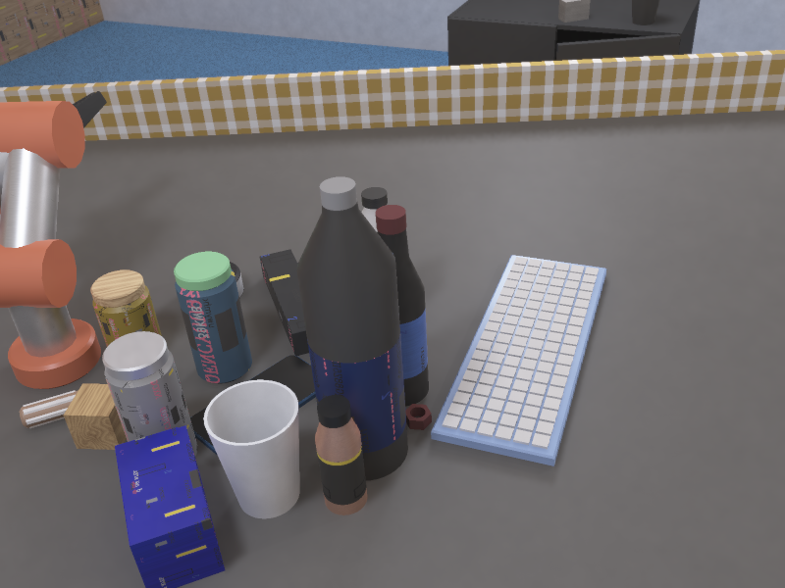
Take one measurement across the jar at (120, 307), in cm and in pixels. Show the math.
Actual size ≈ 6.2 cm
Edge pixels: (96, 315), (150, 299)
Size in the image = sqrt((150 - 96)^2 + (315 - 299)^2) = 56 px
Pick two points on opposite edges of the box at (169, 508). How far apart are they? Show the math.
Actual size ≈ 6.9 cm
Edge pixels: (126, 520), (206, 499)
Size in the image = sqrt((206 - 126)^2 + (520 - 499)^2) = 83 px
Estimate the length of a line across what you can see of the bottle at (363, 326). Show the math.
Actual size ≈ 8.3 cm
Edge pixels: (307, 335), (398, 321)
Size in the image = sqrt((398 - 307)^2 + (335 - 321)^2) = 92 px
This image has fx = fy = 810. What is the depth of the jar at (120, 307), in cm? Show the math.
Depth = focal length * actual size / size in the image = 810 * 6.2 / 56 = 89.7 cm
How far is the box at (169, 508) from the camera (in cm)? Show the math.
Depth = focal length * actual size / size in the image = 810 * 6.9 / 83 = 67.3 cm
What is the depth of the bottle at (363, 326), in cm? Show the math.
Depth = focal length * actual size / size in the image = 810 * 8.3 / 92 = 73.1 cm
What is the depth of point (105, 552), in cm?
75.9
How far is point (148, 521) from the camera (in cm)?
69.3
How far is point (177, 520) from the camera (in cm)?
69.2
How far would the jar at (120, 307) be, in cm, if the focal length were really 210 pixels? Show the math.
Depth = focal length * actual size / size in the image = 210 * 6.2 / 56 = 23.2 cm
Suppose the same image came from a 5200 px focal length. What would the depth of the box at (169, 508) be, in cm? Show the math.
Depth = focal length * actual size / size in the image = 5200 * 6.9 / 83 = 432.3 cm
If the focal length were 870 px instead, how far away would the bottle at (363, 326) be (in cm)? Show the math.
Depth = focal length * actual size / size in the image = 870 * 8.3 / 92 = 78.5 cm
